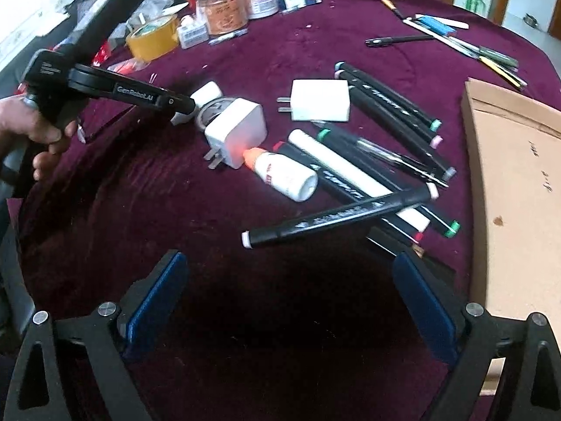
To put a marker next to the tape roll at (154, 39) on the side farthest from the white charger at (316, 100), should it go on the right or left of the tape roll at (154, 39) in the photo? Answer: left
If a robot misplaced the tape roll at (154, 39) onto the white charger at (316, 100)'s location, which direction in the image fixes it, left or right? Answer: left
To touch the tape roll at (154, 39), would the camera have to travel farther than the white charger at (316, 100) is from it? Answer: yes
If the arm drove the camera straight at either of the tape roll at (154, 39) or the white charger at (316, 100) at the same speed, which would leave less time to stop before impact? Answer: the white charger
